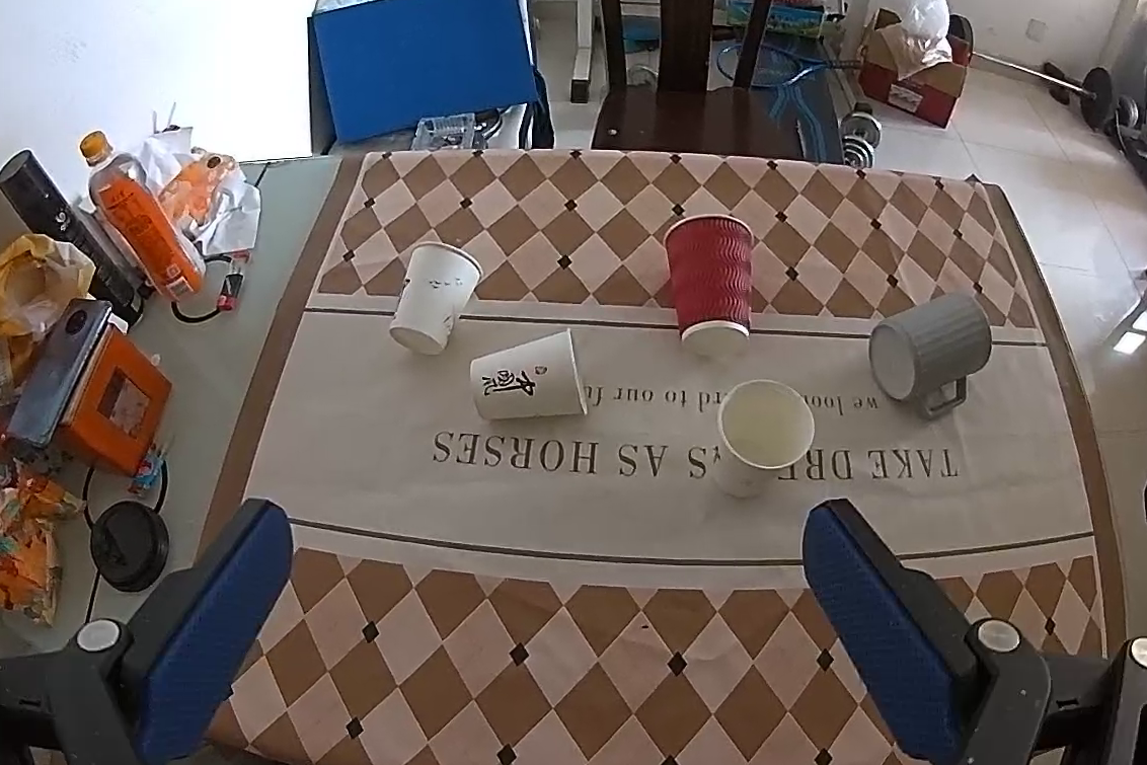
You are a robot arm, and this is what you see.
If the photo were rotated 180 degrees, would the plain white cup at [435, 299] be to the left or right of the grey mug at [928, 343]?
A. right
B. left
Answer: A
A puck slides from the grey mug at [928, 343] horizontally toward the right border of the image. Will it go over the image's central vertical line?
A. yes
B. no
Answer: B
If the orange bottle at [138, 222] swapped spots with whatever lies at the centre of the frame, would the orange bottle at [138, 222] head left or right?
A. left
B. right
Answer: B
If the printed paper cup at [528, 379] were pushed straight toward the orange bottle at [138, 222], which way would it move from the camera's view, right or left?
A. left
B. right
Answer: A
